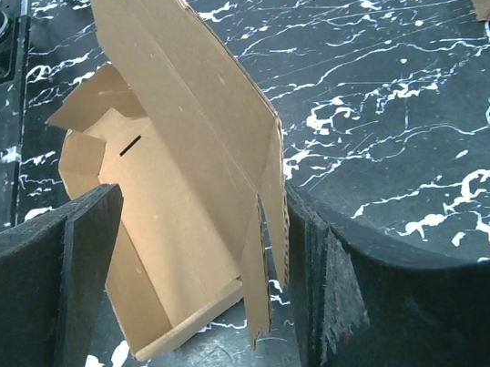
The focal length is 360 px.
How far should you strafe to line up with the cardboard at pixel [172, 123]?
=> Estimate: 0.7 inches left.
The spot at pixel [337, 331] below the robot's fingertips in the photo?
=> Yes.
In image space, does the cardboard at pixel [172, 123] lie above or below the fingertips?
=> In the picture, the cardboard at pixel [172, 123] is above the fingertips.
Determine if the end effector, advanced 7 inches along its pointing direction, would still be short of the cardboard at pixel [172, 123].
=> No.
